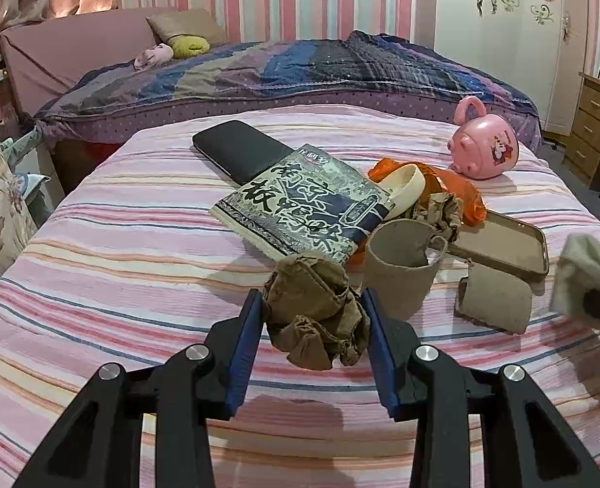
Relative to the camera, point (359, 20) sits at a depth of 210.5 cm.
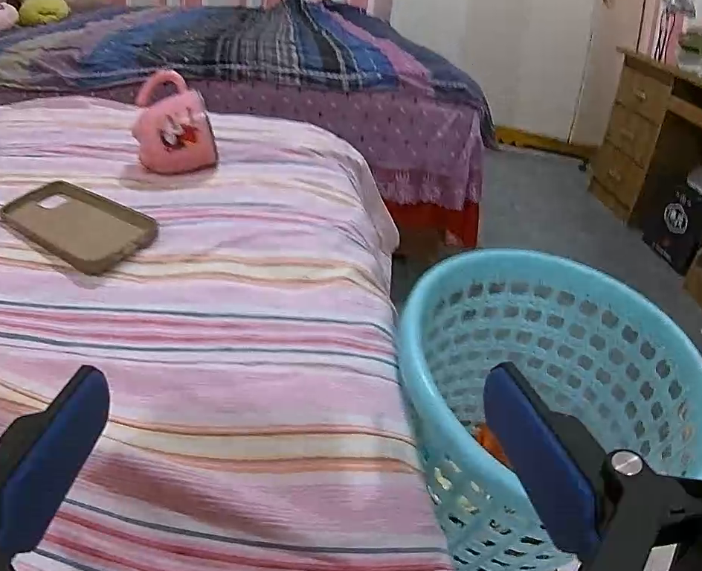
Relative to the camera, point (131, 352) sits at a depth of 22.4 cm.
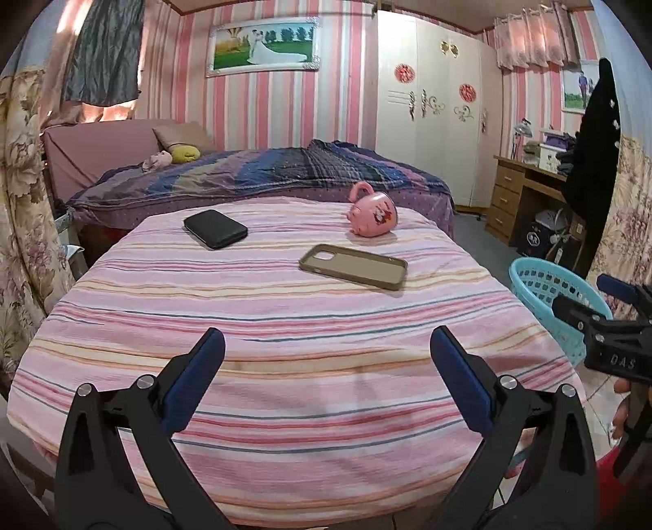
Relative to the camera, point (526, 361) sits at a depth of 19.0 cm.
